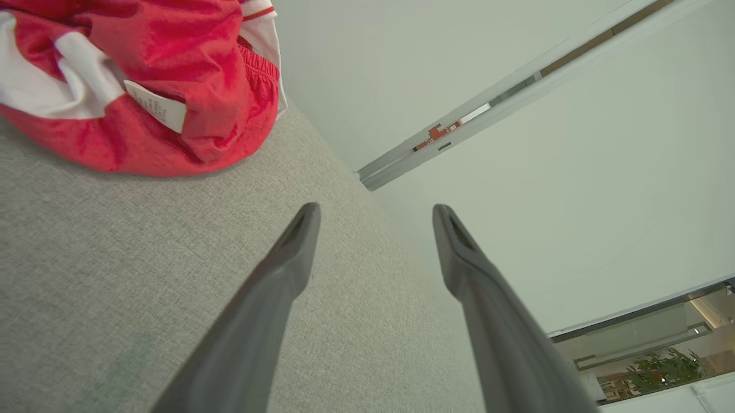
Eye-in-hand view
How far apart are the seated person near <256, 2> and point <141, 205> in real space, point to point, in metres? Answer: not in view
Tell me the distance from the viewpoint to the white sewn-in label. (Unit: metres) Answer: 0.157
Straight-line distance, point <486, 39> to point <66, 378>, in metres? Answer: 0.757
